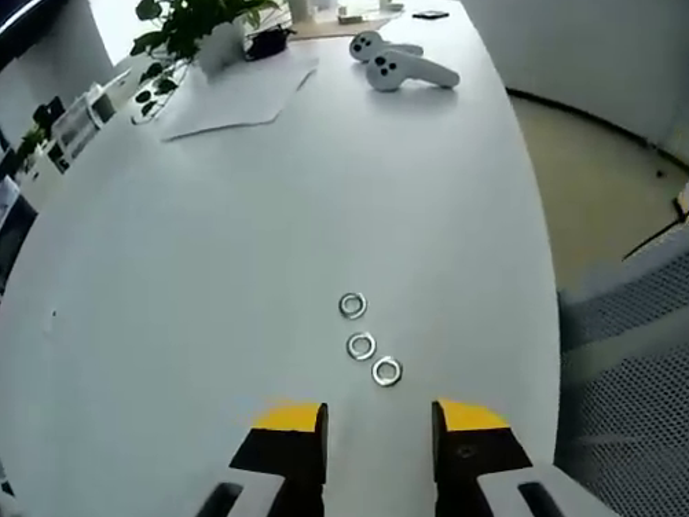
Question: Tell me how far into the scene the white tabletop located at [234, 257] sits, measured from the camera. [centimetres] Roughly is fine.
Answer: Approx. 25 centimetres.

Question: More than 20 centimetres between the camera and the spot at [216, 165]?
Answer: Yes.

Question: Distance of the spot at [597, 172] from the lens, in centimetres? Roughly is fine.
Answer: Approx. 118 centimetres.

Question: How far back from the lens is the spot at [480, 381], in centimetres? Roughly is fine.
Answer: Approx. 16 centimetres.

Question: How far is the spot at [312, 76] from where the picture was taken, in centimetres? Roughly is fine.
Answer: Approx. 44 centimetres.

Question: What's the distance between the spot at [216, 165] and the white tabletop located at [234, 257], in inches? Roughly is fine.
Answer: Approx. 6 inches.

